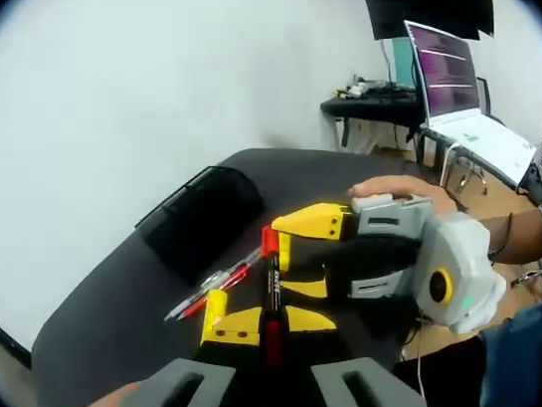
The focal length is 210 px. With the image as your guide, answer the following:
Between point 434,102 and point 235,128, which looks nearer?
point 434,102

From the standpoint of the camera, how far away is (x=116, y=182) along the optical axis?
0.487 m

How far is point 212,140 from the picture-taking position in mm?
712

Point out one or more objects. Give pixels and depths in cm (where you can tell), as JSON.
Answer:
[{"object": "red cap", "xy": [270, 241], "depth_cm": 17.5}, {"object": "open laptop", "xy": [456, 80]}, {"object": "cluttered dark stand", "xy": [377, 100], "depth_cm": 101.0}, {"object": "yellow glue stick", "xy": [213, 313], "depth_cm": 24.0}, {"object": "dark table", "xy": [118, 313], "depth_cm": 29.3}, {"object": "holder", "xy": [198, 219], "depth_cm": 38.3}]

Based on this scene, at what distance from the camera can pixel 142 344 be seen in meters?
0.233

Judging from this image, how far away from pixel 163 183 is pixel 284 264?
1.662 feet

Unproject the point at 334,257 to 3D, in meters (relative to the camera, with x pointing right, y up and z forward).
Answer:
(0.094, -0.079, 0.294)

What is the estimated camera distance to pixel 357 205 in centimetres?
14.8

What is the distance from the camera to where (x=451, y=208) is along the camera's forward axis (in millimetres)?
124

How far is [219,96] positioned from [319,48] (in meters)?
0.837

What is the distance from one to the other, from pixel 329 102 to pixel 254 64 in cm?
59.9

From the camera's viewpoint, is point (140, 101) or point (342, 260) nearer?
point (342, 260)

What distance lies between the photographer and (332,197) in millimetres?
411

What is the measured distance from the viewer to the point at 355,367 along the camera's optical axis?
0.047m

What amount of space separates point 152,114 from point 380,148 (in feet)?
7.166

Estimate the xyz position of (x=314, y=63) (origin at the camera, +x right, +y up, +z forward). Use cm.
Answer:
(25.6, 83.2, 102.6)

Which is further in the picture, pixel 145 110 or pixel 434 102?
pixel 145 110

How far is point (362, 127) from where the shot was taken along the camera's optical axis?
1.648 metres
